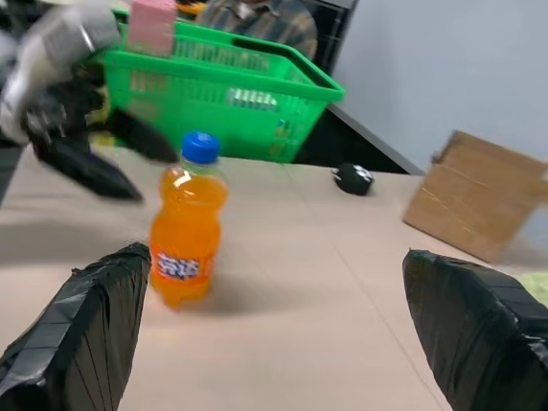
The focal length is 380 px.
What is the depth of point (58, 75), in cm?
26.3
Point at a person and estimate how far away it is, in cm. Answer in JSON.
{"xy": [256, 19], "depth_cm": 113.3}
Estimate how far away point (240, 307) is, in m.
0.357
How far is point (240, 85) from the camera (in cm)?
60.6
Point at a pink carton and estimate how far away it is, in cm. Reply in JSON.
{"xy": [152, 27], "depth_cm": 56.0}
